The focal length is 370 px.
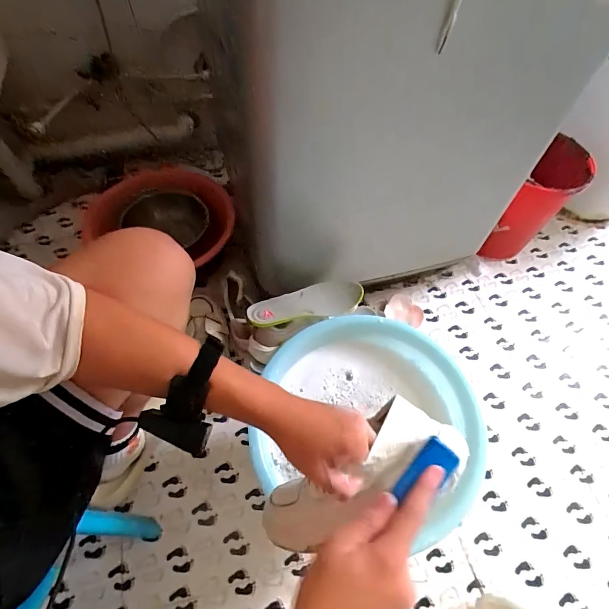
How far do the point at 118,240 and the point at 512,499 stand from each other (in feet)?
2.779

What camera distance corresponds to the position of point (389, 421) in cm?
39.6

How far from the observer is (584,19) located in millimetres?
497

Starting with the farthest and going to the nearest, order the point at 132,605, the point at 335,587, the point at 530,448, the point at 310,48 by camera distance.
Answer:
the point at 530,448 > the point at 132,605 > the point at 310,48 > the point at 335,587

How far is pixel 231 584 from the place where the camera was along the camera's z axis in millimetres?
659

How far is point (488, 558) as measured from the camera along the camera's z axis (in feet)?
2.280

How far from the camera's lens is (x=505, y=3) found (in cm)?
45.9

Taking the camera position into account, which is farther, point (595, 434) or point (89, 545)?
point (595, 434)

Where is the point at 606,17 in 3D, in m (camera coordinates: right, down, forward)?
(0.400, -0.380, 0.495)

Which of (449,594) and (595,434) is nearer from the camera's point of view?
(449,594)

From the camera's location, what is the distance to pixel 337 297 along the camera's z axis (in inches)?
28.92

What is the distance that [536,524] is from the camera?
72.6 centimetres

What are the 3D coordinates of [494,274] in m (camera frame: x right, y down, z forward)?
(0.533, -0.083, 1.047)

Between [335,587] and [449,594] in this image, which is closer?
[335,587]

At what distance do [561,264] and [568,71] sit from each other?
65.1cm

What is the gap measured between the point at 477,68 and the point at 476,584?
0.858 m

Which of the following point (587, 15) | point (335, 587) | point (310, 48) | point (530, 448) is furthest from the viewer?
point (530, 448)

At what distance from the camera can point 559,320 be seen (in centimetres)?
98.5

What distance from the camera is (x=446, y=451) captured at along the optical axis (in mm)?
353

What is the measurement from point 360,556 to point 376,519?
0.035 m

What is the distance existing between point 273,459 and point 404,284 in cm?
62.7

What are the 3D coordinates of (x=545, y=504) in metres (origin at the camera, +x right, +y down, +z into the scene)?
(0.481, 0.400, 0.745)

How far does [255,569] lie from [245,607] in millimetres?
55
